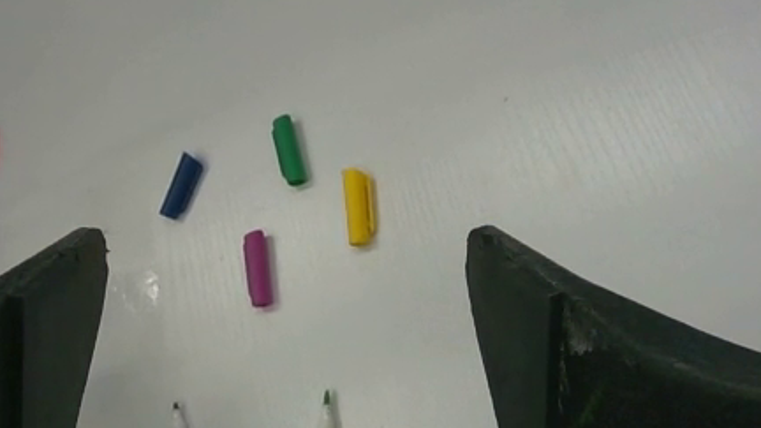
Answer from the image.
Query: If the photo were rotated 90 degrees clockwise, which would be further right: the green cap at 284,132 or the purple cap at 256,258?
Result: The green cap.
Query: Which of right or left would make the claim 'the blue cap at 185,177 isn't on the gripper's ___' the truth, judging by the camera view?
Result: Right.
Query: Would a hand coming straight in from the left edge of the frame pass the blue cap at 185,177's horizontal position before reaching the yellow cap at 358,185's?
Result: Yes.
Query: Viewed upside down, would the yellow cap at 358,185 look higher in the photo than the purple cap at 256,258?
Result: No.
